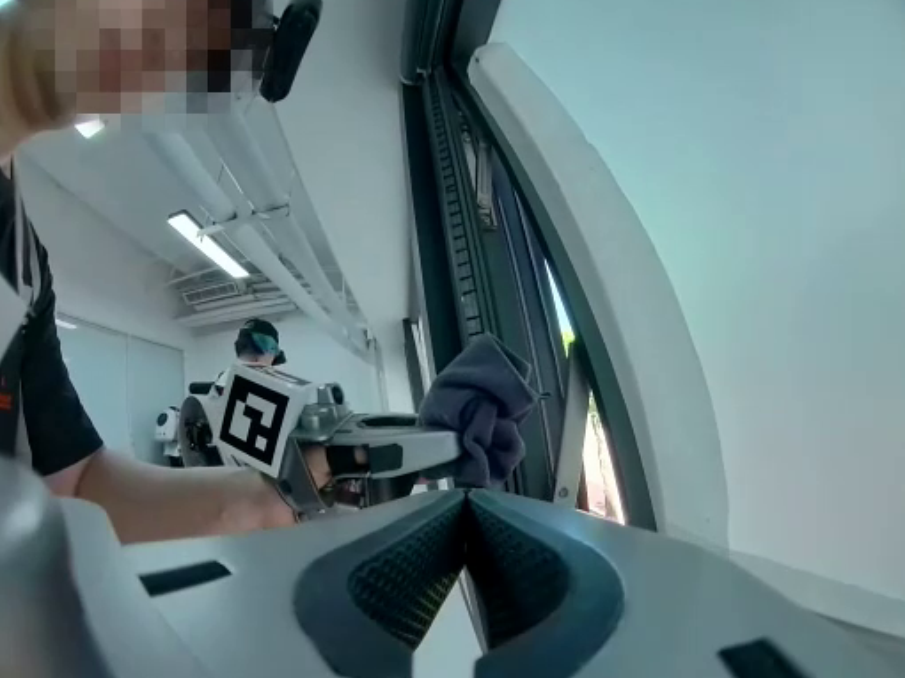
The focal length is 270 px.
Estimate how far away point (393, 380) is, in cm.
221.7
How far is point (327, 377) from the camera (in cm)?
261.5
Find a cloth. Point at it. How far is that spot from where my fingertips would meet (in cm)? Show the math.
Where the fingertips would meet: pixel (457, 489), depth ≈ 10.7 cm
Cloth: pixel (480, 400), depth ≈ 19.7 cm
Forward = object depth - fingertip depth = 19.7 - 10.7 = 9.0 cm
Right of the fingertips ≈ 1.1 cm
Down from the fingertips ≈ -2.6 cm
Distance = √(forward² + right² + down²) = √(9.0² + 1.1² + (-2.6)²) = 9.4 cm
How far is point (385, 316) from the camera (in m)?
1.564
